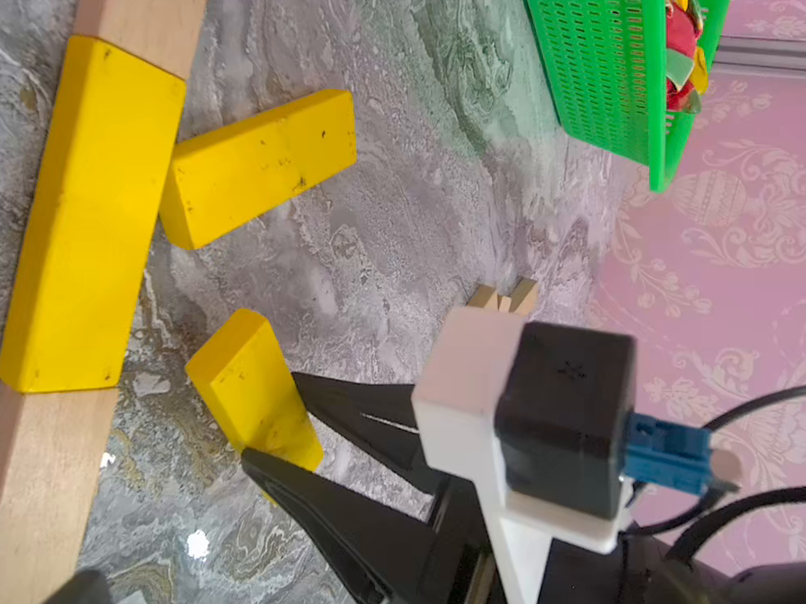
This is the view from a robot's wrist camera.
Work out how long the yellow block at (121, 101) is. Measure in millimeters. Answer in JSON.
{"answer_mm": 90}

